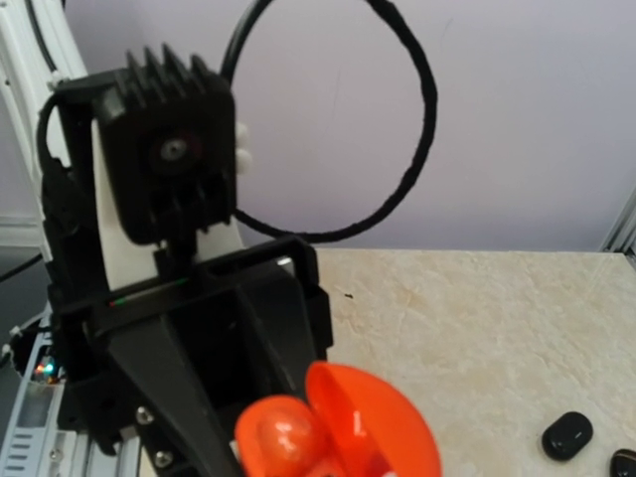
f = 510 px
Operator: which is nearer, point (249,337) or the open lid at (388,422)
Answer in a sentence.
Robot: It's the open lid at (388,422).
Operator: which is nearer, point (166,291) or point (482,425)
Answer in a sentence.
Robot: It's point (166,291).
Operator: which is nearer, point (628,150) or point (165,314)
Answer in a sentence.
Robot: It's point (165,314).
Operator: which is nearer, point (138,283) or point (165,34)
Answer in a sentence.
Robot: It's point (138,283).
